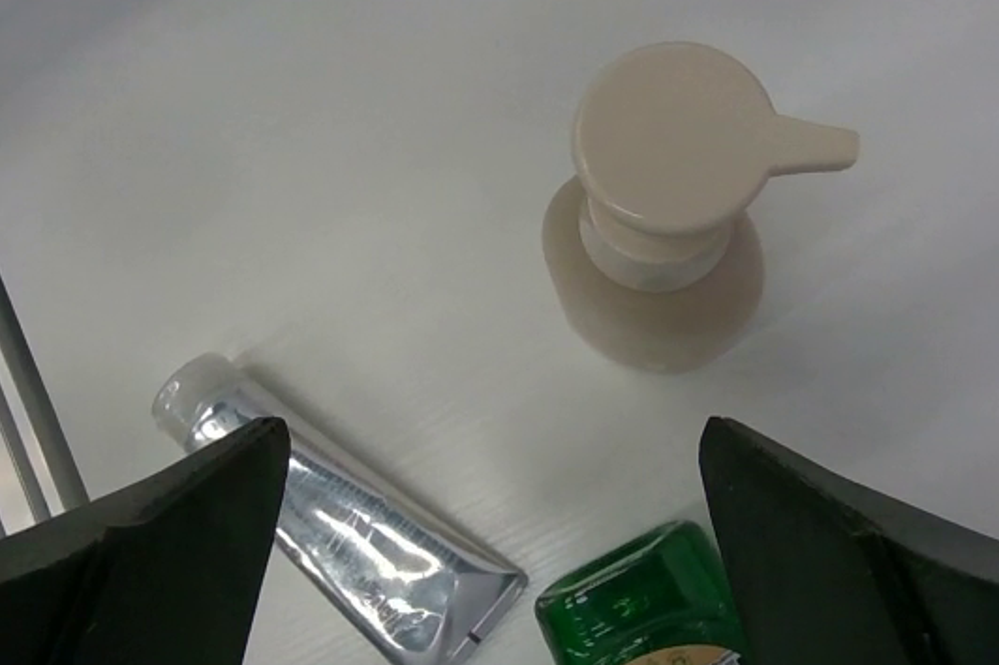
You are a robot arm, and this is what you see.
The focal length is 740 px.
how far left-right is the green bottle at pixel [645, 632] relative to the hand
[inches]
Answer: right: 2.5 inches
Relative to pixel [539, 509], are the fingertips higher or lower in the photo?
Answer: higher
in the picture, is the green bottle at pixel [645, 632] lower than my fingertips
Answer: yes
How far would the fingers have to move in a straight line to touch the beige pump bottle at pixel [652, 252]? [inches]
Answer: 3.3 inches
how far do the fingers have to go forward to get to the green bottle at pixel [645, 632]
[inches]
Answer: 0.9 inches
